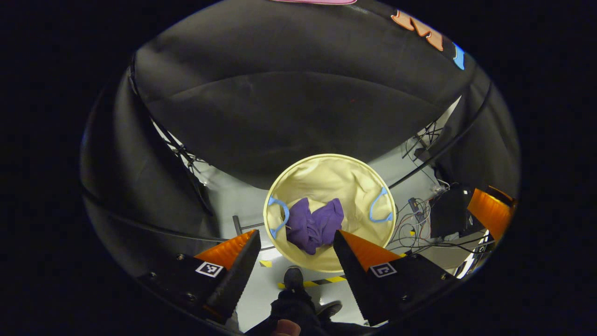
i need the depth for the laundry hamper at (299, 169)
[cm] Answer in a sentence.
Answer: From the viewpoint of this photo, the laundry hamper at (299, 169) is 37 cm away.
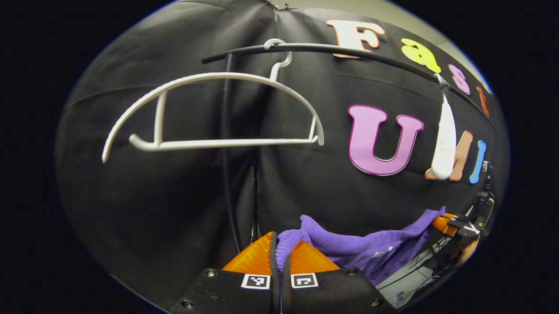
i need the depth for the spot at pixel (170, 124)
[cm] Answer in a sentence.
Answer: From the viewpoint of this photo, the spot at pixel (170, 124) is 25 cm away.
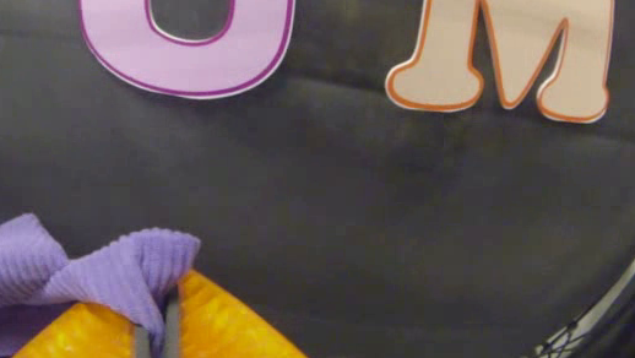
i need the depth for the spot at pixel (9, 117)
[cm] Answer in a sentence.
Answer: From the viewpoint of this photo, the spot at pixel (9, 117) is 37 cm away.
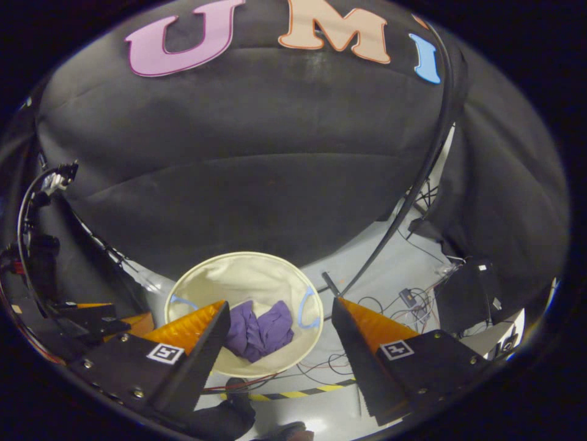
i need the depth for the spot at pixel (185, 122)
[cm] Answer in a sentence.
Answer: From the viewpoint of this photo, the spot at pixel (185, 122) is 33 cm away.
